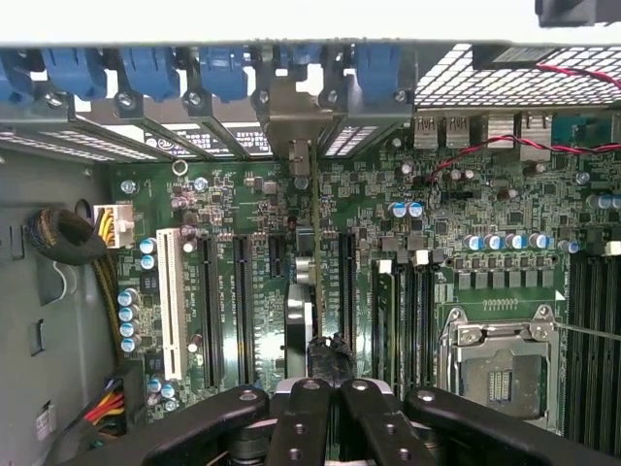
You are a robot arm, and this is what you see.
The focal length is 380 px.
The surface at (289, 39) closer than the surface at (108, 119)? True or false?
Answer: True.
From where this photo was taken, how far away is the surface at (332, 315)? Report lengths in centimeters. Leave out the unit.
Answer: 23.0
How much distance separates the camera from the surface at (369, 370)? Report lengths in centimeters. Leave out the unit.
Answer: 23.3
